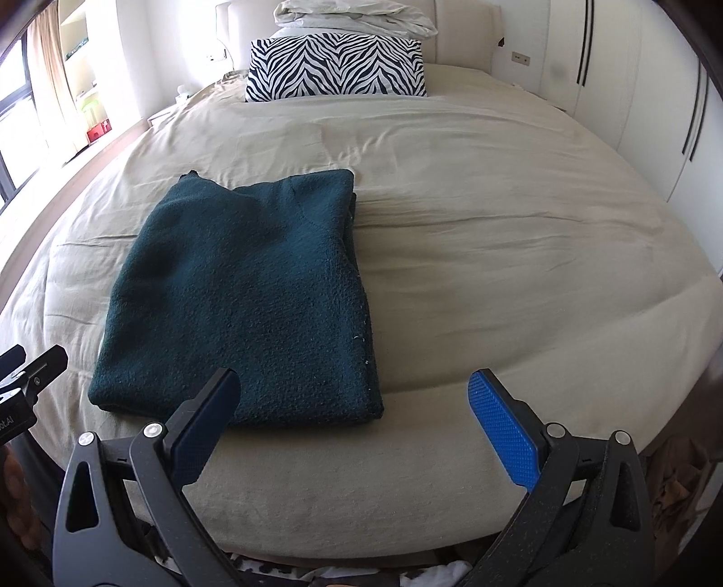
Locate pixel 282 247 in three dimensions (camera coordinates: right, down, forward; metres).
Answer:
(-0.058, -0.033, 0.216)

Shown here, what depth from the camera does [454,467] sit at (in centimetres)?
13.7

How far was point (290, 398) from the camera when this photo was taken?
0.470 feet

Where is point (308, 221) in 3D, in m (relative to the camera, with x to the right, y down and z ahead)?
(-0.039, -0.056, 0.227)

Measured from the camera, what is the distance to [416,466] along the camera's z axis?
5.50 inches

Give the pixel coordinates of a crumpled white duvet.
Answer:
(356,14)

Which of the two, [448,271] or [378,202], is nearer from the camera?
[448,271]

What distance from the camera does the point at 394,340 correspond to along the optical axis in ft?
0.646

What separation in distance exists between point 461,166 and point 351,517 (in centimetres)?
43.4

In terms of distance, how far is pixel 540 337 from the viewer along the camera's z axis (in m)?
0.190

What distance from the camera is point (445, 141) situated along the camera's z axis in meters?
0.434

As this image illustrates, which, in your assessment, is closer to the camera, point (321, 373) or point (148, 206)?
point (321, 373)

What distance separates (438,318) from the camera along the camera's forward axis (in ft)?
0.680

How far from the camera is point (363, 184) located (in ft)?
1.096

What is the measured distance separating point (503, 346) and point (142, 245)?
33.2 centimetres

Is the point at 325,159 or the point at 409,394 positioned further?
the point at 325,159

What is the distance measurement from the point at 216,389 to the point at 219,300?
0.356 ft

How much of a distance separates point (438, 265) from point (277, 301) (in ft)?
0.469

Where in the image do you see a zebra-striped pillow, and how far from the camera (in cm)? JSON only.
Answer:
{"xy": [336, 65], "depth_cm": 66.6}
